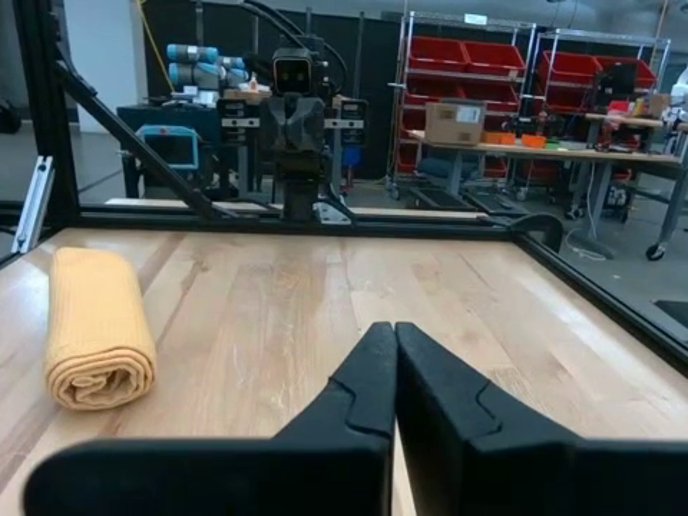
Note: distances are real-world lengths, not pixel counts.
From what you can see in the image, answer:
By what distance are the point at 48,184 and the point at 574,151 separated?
311.5 centimetres

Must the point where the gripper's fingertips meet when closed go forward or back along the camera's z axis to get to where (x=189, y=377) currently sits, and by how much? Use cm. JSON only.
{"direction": "forward", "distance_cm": 27.6}

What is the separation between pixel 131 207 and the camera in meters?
0.753

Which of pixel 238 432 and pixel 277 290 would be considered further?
pixel 277 290

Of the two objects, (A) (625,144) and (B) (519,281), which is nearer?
(B) (519,281)

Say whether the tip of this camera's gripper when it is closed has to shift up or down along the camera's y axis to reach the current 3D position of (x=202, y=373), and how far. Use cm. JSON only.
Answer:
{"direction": "down", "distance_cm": 7.8}

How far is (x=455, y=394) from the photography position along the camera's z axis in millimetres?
69

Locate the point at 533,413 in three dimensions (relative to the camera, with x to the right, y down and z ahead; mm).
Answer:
(27, 22, 64)

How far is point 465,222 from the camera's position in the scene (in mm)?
819

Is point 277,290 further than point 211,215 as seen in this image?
No

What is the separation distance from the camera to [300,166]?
69.7cm

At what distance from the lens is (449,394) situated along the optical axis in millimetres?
69

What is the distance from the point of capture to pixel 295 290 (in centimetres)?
55.2

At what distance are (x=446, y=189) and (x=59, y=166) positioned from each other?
312.0 centimetres

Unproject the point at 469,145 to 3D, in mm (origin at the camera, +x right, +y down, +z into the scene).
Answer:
(836, -747, 3071)

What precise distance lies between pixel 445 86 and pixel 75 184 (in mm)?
3599

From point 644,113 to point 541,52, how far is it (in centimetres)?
97.6

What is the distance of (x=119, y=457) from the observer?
1.35 inches

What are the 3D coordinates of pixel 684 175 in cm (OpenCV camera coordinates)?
(238.2, -57.5, 317.3)

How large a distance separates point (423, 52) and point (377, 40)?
387mm

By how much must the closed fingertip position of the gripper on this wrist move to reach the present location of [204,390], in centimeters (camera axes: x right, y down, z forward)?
(-12.4, 8.7, 26.4)

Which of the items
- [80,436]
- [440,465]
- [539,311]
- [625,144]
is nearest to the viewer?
[440,465]

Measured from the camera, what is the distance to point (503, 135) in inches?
127.62

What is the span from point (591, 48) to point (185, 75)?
361.5 cm

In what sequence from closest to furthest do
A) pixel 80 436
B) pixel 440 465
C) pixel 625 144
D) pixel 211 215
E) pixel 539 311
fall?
pixel 440 465 → pixel 80 436 → pixel 539 311 → pixel 211 215 → pixel 625 144

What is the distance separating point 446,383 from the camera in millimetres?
73

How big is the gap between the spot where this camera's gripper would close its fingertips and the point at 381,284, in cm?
47.4
